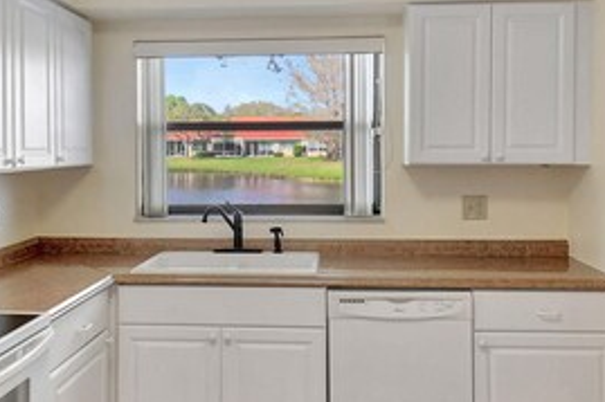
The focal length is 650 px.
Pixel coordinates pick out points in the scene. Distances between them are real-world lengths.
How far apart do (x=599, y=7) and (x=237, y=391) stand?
2256 mm

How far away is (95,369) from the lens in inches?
102

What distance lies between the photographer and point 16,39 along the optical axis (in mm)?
2494

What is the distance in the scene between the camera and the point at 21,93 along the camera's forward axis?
2516mm

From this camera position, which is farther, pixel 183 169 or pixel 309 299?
pixel 183 169

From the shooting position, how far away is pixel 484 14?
2.89m

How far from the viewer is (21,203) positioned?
10.3 ft

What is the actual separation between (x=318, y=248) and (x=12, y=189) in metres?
1.50

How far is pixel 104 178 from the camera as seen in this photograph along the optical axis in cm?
335

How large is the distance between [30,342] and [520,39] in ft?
7.63

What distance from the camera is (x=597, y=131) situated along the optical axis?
2819 millimetres

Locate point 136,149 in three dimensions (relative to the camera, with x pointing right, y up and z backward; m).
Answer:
(-0.86, 0.27, -3.33)

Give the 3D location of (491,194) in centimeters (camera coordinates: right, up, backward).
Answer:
(93, 4, -320)

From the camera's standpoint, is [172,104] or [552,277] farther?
[172,104]

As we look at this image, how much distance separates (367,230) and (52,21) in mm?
1774

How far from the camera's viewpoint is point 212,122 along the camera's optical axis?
3406 mm

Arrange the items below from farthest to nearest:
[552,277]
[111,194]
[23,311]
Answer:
[111,194] → [552,277] → [23,311]

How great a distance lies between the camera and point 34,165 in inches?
103

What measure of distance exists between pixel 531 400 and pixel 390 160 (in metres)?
1.27

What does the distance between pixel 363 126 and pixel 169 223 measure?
44.0 inches

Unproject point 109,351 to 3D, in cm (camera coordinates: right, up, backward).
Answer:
(-82, -63, -274)

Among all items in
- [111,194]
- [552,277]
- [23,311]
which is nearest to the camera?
[23,311]
